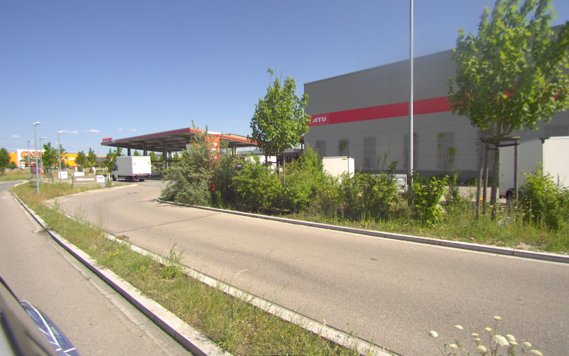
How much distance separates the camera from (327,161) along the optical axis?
14.5 metres

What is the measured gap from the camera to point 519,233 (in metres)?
5.67

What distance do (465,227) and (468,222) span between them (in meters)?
0.78

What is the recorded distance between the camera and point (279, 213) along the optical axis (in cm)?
1011

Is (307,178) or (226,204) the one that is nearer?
(307,178)

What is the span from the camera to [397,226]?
6.93 m

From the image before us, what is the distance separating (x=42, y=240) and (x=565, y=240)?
11162 mm

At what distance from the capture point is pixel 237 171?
1324 cm

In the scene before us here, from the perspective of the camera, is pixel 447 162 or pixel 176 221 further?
pixel 447 162

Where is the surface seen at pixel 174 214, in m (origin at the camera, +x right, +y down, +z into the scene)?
(-3.90, 1.35, 10.90)

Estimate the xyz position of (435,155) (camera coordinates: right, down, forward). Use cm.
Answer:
(1105, -152, 2106)

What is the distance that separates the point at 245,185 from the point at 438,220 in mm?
6589

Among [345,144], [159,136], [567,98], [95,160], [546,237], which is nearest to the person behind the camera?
[546,237]

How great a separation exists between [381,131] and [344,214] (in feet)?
55.7

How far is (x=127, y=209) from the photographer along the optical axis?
44.0 ft

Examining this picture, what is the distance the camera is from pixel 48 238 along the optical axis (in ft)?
25.5

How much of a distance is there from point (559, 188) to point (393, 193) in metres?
3.43

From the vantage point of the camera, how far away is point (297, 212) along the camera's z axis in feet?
32.1

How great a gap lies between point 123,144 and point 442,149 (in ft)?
175

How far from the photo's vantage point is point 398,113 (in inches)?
898

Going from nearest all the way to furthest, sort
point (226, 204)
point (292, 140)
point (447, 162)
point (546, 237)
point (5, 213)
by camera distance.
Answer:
point (546, 237)
point (292, 140)
point (226, 204)
point (5, 213)
point (447, 162)

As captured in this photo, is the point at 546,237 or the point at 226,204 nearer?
the point at 546,237

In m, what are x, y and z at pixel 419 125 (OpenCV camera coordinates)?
(10.27, -3.65, 21.80)
